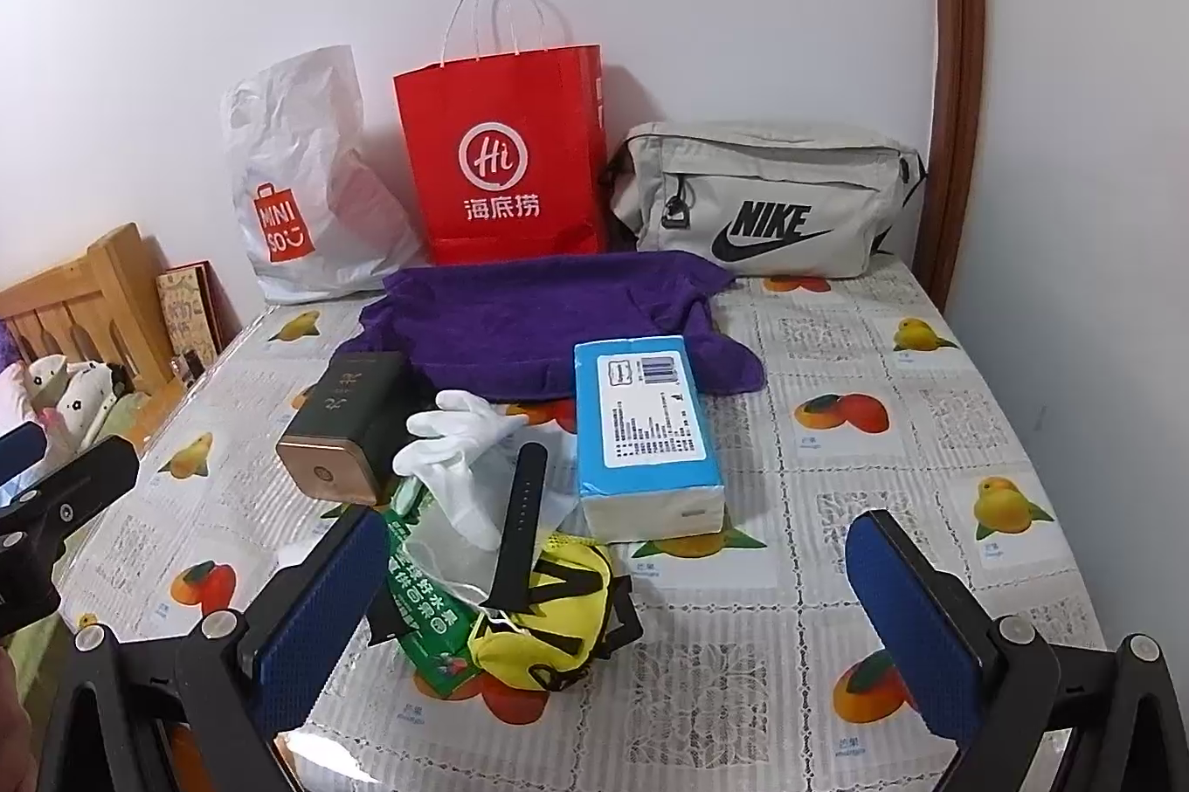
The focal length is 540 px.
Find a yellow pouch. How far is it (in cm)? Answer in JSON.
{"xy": [545, 622], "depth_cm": 28.3}
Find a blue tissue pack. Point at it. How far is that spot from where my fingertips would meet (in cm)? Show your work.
Where the fingertips would meet: pixel (622, 504), depth ≈ 12.9 cm
Blue tissue pack: pixel (647, 425), depth ≈ 35.6 cm
Ahead = object depth - fingertip depth = 35.6 - 12.9 = 22.7 cm
Right of the fingertips ≈ 1.9 cm
Down from the fingertips ≈ 0.9 cm
Distance = √(ahead² + right² + down²) = √(22.7² + 1.9² + 0.9²) = 22.8 cm
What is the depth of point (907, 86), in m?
0.61
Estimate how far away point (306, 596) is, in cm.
7.1
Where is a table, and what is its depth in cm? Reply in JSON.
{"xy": [869, 461], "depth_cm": 38.5}
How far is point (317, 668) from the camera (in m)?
0.07
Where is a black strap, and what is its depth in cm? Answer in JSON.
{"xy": [519, 522], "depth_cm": 33.3}
